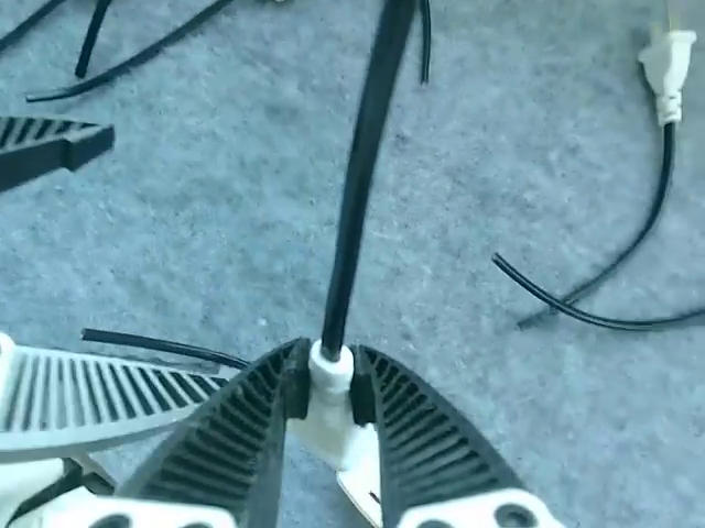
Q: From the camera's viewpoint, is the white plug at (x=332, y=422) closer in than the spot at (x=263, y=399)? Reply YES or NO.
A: NO.
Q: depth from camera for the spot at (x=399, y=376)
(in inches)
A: Looks like 4.6in.
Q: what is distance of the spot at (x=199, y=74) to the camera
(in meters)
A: Around 0.260m.
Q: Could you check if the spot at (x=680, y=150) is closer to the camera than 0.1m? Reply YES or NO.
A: NO.
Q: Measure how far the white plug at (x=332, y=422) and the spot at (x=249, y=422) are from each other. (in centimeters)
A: I get 3.7cm.
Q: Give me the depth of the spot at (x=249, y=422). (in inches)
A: Around 3.8in.
